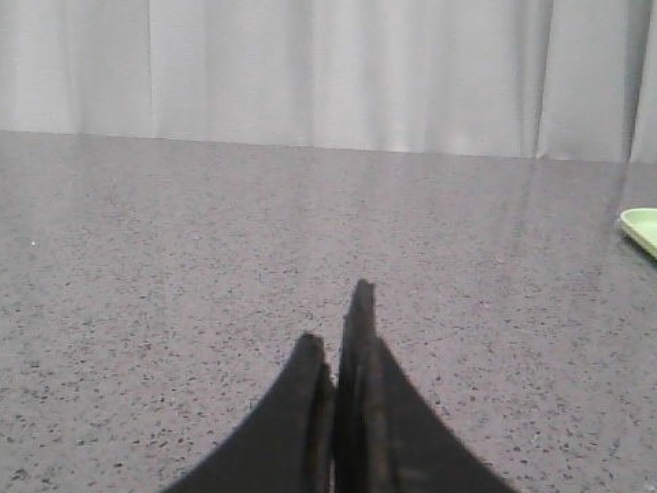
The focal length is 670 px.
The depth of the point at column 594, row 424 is 286 millimetres.
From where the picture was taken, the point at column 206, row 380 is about 307 millimetres away.
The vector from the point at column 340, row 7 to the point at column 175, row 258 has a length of 395 millimetres.
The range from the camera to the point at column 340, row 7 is 711 millimetres.
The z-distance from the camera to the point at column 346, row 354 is 117 millimetres.
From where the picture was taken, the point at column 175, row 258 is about 439 millimetres away.
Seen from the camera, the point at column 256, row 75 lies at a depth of 741 millimetres.
